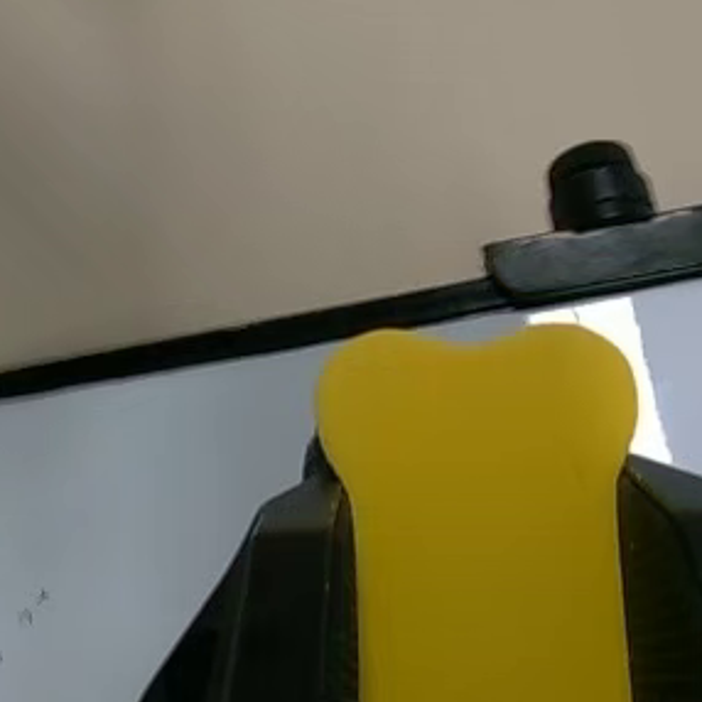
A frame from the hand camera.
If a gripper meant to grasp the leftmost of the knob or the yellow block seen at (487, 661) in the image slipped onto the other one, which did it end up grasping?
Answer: the knob
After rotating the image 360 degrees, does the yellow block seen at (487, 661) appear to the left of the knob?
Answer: yes
